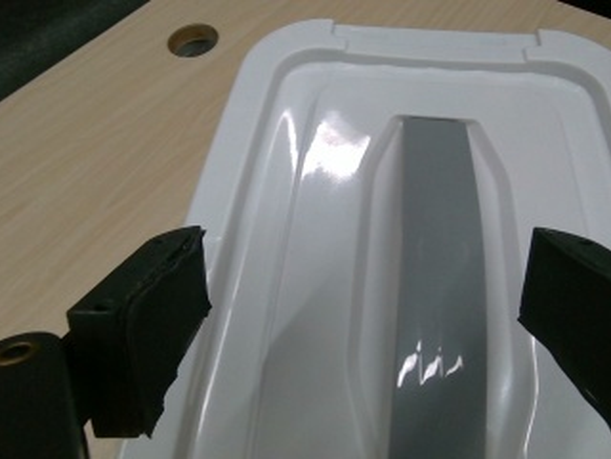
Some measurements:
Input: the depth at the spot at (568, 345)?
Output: It's about 0.081 meters away.
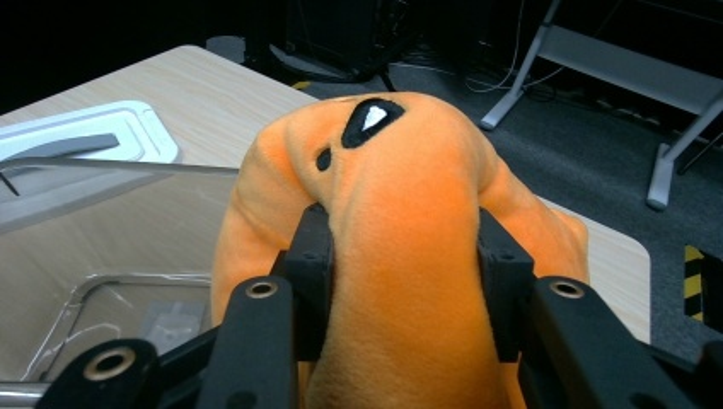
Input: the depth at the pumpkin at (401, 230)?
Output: It's about 0.075 meters away.
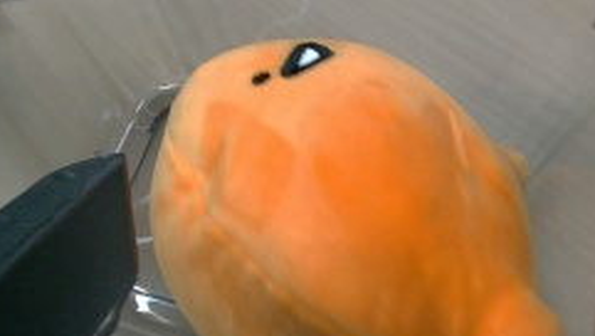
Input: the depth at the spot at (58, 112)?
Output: It's about 0.304 meters away.
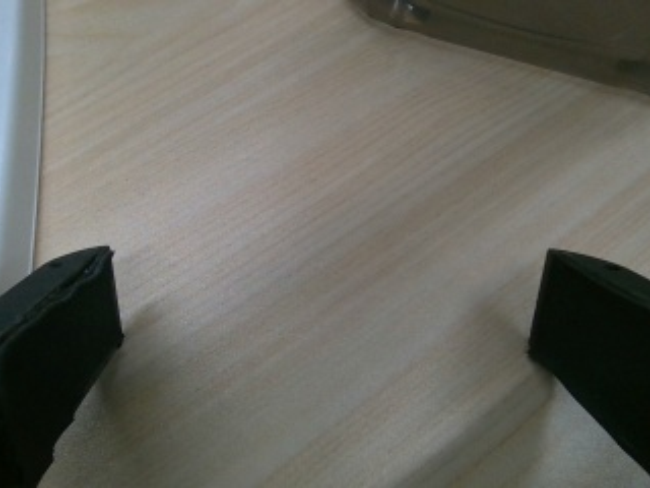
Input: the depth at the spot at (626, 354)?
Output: It's about 0.073 meters away.
